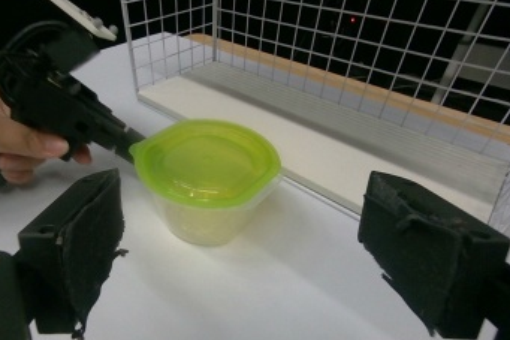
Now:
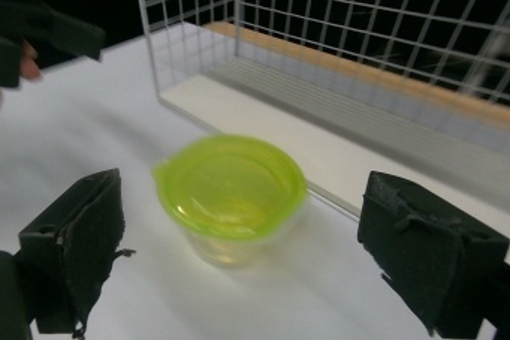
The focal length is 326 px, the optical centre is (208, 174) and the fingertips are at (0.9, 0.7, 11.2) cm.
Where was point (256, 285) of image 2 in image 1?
[236, 264]
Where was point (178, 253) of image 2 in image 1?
[156, 233]
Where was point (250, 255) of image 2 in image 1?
[228, 233]
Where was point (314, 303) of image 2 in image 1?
[293, 279]
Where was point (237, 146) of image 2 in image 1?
[214, 129]
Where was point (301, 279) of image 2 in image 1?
[280, 257]
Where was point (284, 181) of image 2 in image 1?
[260, 160]
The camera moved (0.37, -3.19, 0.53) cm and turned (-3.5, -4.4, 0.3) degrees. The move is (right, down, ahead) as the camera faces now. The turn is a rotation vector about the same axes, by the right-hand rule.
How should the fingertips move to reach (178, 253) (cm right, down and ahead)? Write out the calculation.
Match in image 1: (156, 233)
Lens distortion: small
Corrected for the turn = (156, 233) rotated by (3.5, 4.4, -0.3) degrees = (182, 212)
Disparity in y = 212 - 253 = -41 px
Pixels from centre = 212 - 174 = 38 px
Depth = (focal length * move down - pixels from centre * move ahead) / disparity = (326 * (-3.19) - 38 * 0.53) / (-41) = (-1039.94 - 20.14) / (-41) = -1060.08 / (-41) = 25.9 cm
Right of the camera = (x - centre x) * depth / focal length = (178 - 208) * 25.9 / 326 = -2.4 cm
Down from the camera = (y - centre y) * depth / focal length = (253 - 174) * 25.9 / 326 = 6.3 cm
Offset = (right, down, depth) - fingertips = (-2.4, 6.3, 25.9) - (0.9, 0.7, 11.2) = (-3.3, 5.6, 14.7) cm
Between the fingers? no
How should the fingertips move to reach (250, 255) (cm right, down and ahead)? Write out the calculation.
Match in image 1: (228, 233)
Lens distortion: small
Corrected for the turn = (228, 233) rotated by (3.5, 4.4, -0.3) degrees = (253, 213)
Disparity in y = 213 - 255 = -42 px
Pixels from centre = 213 - 174 = 39 px
Depth = (focal length * move down - pixels from centre * move ahead) / disparity = (326 * (-3.19) - 39 * 0.53) / (-42) = (-1039.94 - 20.67) / (-42) = -1060.61 / (-42) = 25.3 cm
Right of the camera = (x - centre x) * depth / focal length = (250 - 208) * 25.3 / 326 = 3.3 cm
Down from the camera = (y - centre y) * depth / focal length = (255 - 174) * 25.3 / 326 = 6.3 cm
Offset = (right, down, depth) - fingertips = (3.3, 6.3, 25.3) - (0.9, 0.7, 11.2) = (2.4, 5.6, 14.1) cm
Between the fingers? no
